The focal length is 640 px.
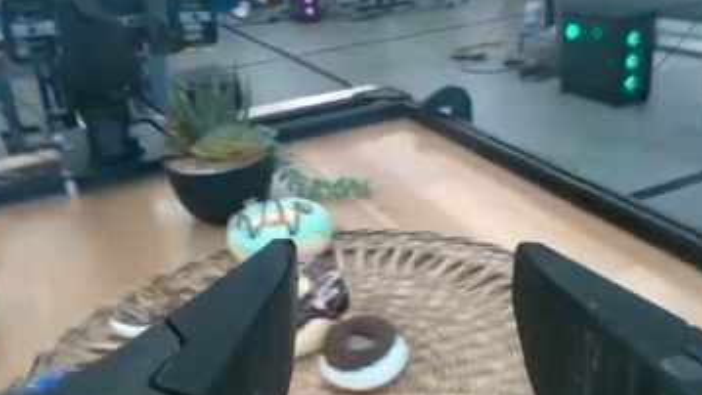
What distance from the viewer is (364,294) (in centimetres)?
45.0

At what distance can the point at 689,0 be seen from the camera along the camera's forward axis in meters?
2.77

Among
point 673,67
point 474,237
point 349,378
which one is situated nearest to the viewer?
point 349,378

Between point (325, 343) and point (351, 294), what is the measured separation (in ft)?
0.24

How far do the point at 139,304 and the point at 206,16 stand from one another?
0.999ft

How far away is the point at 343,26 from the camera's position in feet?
13.73

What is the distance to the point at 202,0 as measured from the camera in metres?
0.62

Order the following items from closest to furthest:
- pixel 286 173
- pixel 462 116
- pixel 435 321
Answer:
pixel 435 321, pixel 286 173, pixel 462 116

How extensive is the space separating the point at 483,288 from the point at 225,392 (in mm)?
396

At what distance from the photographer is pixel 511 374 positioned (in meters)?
0.35

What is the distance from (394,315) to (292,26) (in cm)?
396.3

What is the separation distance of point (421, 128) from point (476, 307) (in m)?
0.41

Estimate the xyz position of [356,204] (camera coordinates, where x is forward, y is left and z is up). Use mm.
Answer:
(600, -6, -6)

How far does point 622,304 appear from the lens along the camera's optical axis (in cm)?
8.0

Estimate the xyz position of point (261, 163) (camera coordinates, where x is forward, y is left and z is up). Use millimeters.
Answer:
(569, 81, 31)

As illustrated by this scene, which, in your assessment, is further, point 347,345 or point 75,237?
point 75,237

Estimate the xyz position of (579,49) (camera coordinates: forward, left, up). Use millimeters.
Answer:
(3155, -1145, 740)

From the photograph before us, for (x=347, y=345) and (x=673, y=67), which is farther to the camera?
(x=673, y=67)

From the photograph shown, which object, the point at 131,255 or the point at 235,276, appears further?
the point at 131,255

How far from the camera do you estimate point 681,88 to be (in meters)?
3.11

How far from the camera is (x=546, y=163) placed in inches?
24.07

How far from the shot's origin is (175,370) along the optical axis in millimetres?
65
